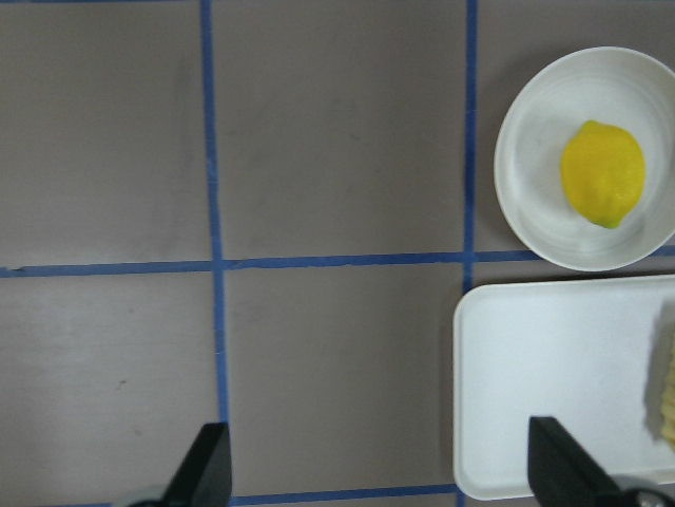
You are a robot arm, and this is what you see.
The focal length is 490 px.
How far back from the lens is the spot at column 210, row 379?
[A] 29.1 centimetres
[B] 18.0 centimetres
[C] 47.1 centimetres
C
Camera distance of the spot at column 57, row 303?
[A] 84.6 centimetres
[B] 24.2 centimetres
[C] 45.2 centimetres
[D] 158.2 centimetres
C
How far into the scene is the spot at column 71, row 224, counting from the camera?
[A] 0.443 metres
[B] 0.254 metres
A
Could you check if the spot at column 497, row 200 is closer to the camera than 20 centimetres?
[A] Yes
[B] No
B
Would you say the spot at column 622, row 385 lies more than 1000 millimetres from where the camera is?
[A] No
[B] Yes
A
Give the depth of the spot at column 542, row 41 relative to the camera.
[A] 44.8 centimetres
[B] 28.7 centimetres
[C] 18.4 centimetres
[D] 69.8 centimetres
A
